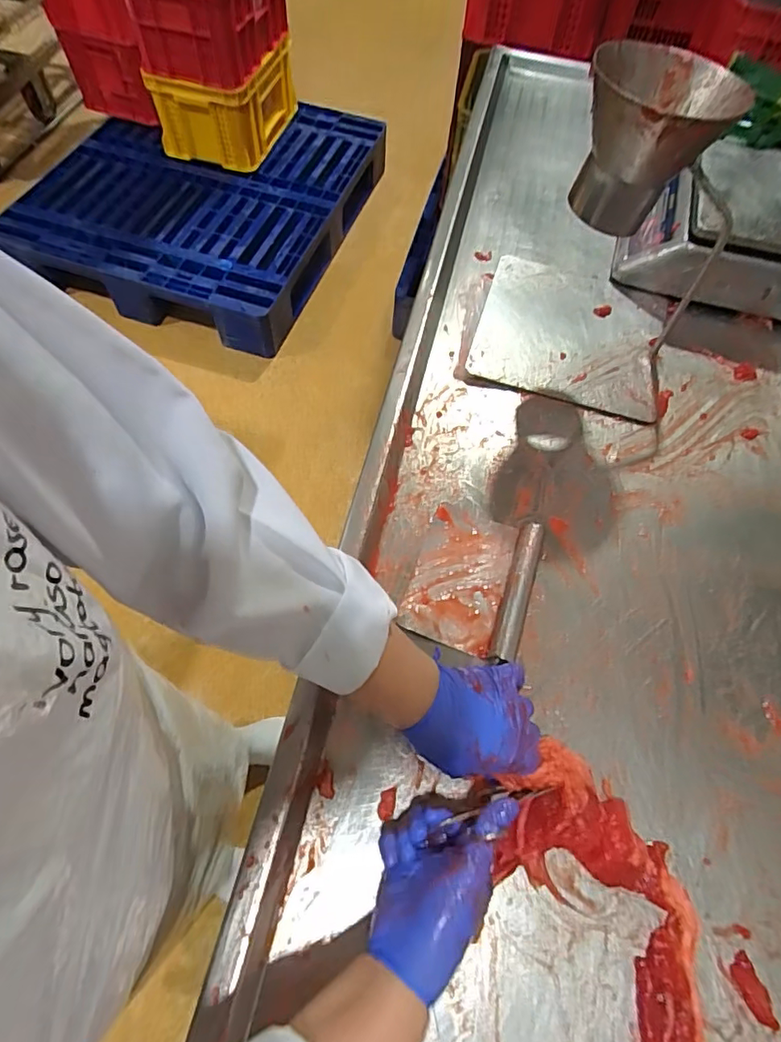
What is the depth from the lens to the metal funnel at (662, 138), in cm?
53.2
